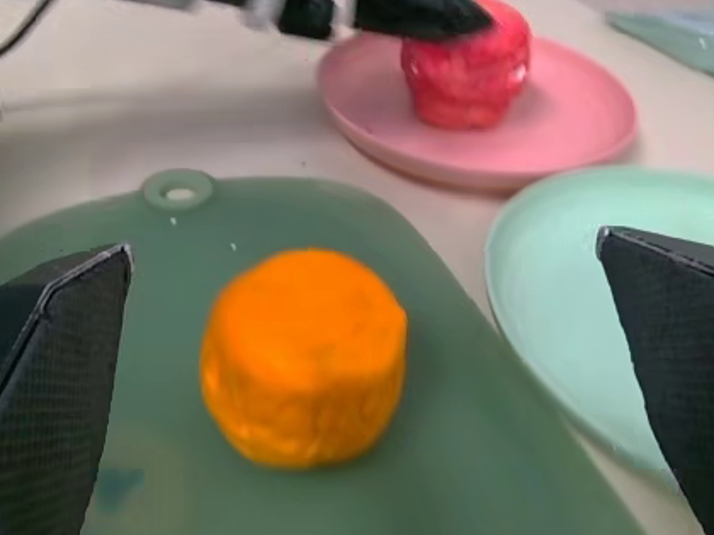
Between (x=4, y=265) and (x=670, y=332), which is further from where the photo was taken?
(x=4, y=265)

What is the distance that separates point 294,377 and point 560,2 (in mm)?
528

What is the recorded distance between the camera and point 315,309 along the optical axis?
0.209 metres

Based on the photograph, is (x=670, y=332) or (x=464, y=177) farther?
(x=464, y=177)

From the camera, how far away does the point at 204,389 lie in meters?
0.217

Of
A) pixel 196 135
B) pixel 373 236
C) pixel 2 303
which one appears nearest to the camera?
pixel 2 303

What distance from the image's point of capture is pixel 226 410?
209 millimetres

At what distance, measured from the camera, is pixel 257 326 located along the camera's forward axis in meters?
0.201

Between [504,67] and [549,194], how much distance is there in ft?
0.287

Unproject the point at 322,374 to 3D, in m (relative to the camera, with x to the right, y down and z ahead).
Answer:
(-0.010, 0.031, 0.197)

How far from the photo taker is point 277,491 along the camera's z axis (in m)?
0.221

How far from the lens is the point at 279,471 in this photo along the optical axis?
8.92 inches

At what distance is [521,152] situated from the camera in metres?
0.384

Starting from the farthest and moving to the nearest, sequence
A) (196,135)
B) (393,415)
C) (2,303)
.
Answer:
(196,135) > (393,415) > (2,303)

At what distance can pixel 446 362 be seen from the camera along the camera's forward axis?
0.879ft

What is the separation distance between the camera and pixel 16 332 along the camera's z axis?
66 mm

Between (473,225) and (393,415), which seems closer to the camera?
(393,415)

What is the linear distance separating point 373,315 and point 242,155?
18.6 cm

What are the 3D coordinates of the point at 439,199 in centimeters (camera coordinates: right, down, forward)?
(4.2, -3.6, 35.3)

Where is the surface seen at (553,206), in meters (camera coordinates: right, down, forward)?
(0.098, -0.031, 0.344)

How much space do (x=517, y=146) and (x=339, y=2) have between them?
13.1cm

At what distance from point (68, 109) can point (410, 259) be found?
233mm
